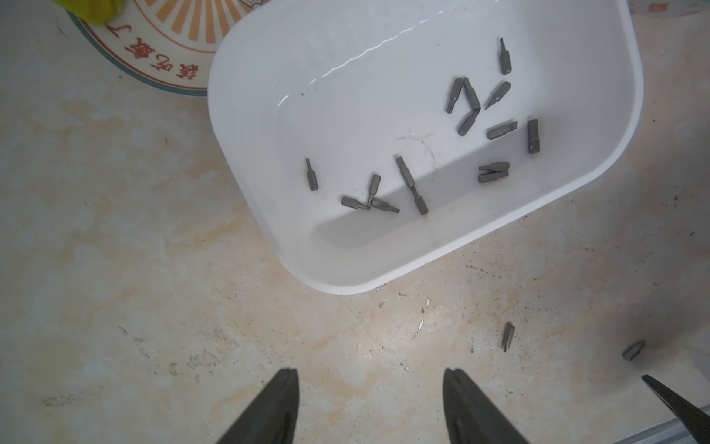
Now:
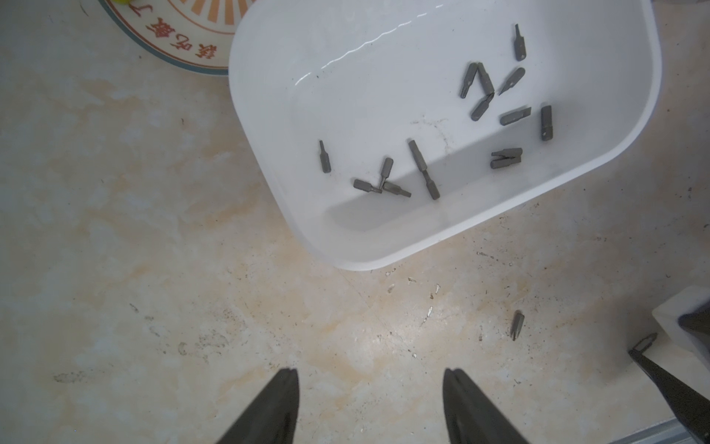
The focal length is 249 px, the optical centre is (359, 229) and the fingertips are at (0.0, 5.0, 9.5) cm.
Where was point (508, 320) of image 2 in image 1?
[498, 331]
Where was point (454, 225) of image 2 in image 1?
[444, 244]
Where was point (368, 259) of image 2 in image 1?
[356, 280]
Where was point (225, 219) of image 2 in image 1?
[212, 238]
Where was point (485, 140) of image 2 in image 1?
[472, 154]
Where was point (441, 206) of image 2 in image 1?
[429, 221]
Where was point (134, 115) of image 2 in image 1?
[115, 136]
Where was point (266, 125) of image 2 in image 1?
[248, 149]
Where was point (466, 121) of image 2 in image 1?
[453, 136]
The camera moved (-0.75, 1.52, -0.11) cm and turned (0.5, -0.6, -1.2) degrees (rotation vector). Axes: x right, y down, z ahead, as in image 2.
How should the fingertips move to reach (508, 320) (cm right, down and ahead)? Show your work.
Same point in image 1: (498, 331)
Lens distortion: small
Without the rotation = (498, 331) rotated by (-0.5, 0.6, 1.2) degrees = (500, 337)
Disparity in y = 337 - 320 = 17 px
Pixels from centre = 337 - 229 = 108 px
Depth = (focal length · move down - pixels from centre · move ahead) / disparity = (249 · 1.52 - 108 · (-0.11)) / 17 = (378.48 - (-11.88)) / 17 = 390.36 / 17 = 23.0 cm
Right of the camera ≈ 13.7 cm
Down from the camera ≈ 7.8 cm
From the fingertips = (right, down, depth) - fingertips = (13.7, 7.8, 23.0) - (0.0, 5.0, 9.5) = (13.7, 2.8, 13.5) cm
If I closed now, would that point be between the fingertips? no
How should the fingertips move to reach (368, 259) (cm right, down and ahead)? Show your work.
Same point in image 1: (356, 280)
Lens distortion: small
Without the rotation = (356, 280) rotated by (-0.5, 0.6, 1.2) degrees = (358, 282)
Disparity in y = 282 - 259 = 23 px
Pixels from centre = 282 - 229 = 53 px
Depth = (focal length · move down - pixels from centre · move ahead) / disparity = (249 · 1.52 - 53 · (-0.11)) / 23 = (378.48 - (-5.83)) / 23 = 384.31 / 23 = 16.7 cm
Right of the camera = (x - centre x) · depth / focal length = (368 - 359) · 16.7 / 249 = 0.6 cm
Down from the camera = (y - centre y) · depth / focal length = (259 - 229) · 16.7 / 249 = 2.0 cm
From the fingertips = (right, down, depth) - fingertips = (0.6, 2.0, 16.7) - (0.0, 5.0, 9.5) = (0.6, -3.0, 7.2) cm
If I closed now, would that point be between the fingertips? no
